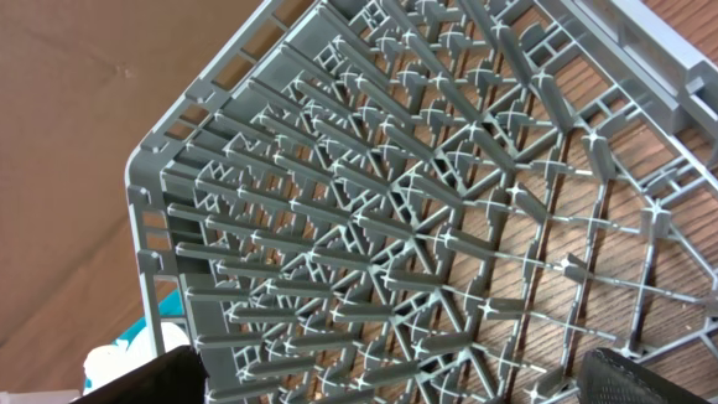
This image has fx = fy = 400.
Looking down the gripper's axis, how far ahead of the tips is the grey rack at (289, 181)? Use meters. Round it. Tell me briefly. 0.37 meters ahead.
In this wrist-cam shot, is the grey rack at (289, 181) right of the fingers? no
